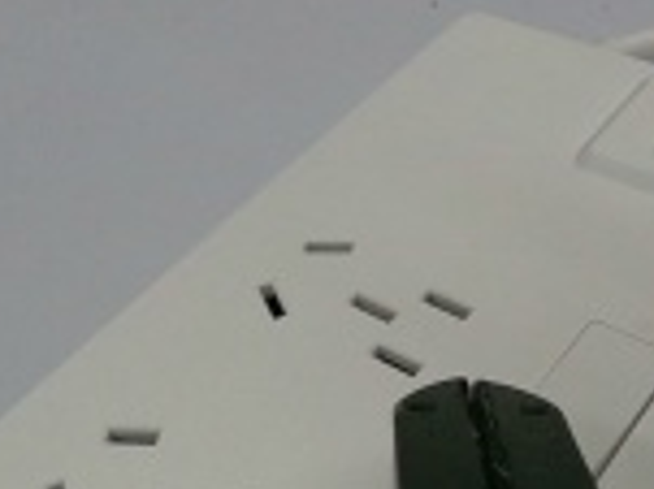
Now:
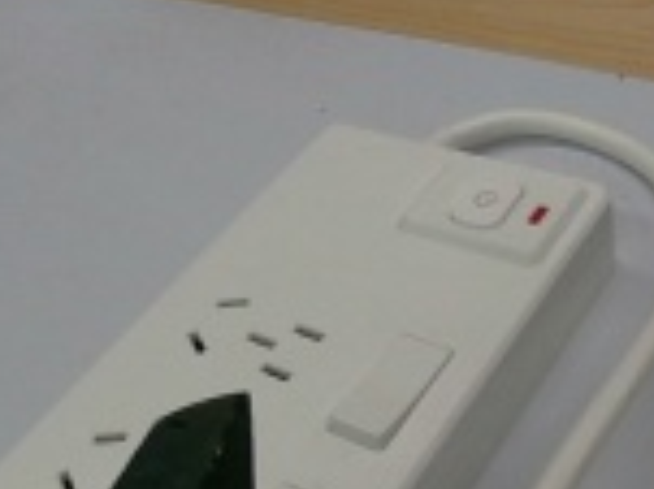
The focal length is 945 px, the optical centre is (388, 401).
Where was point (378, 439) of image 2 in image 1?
out of view
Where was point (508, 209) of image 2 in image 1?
out of view
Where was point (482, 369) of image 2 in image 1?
out of view
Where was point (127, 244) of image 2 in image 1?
[163, 154]
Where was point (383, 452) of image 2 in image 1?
out of view
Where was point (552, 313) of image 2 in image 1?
out of view
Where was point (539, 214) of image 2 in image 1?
out of view
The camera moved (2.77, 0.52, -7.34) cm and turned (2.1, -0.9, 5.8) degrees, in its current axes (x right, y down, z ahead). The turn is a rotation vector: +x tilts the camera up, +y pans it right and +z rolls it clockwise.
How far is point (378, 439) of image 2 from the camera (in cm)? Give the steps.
In image 1: out of view, so can't triangulate
Depth by eye ≈ 18.9 cm
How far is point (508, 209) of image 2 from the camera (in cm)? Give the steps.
In image 1: out of view, so can't triangulate
Depth by eye ≈ 22.4 cm
